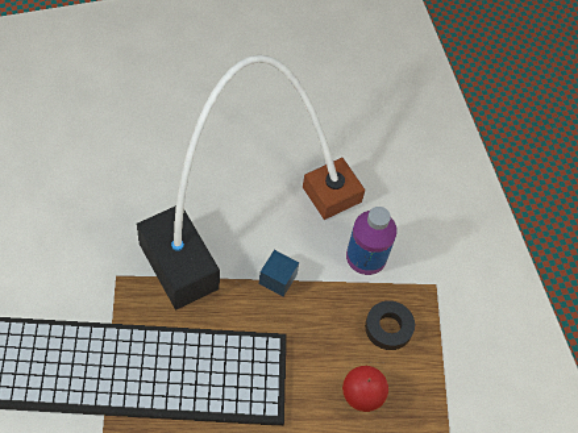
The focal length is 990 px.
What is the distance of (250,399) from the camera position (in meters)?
1.340

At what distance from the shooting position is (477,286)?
1467 mm

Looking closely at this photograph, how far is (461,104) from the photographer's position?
5.328ft

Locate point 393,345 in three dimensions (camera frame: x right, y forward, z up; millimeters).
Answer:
(145, 1389, -180)

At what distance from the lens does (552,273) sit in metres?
2.299

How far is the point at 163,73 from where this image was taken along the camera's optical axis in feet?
5.288

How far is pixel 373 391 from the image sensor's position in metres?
1.317

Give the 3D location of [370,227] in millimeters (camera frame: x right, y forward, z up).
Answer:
(113, 1375, -15)

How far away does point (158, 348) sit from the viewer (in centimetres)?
136.2

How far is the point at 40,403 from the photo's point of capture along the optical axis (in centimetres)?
131.4

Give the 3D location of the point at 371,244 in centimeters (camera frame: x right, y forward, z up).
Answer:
(11.5, 138.3, -3.8)

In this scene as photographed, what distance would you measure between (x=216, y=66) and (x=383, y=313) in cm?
51.0

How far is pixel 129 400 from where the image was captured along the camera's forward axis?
1322mm

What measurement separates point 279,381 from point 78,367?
27.7cm
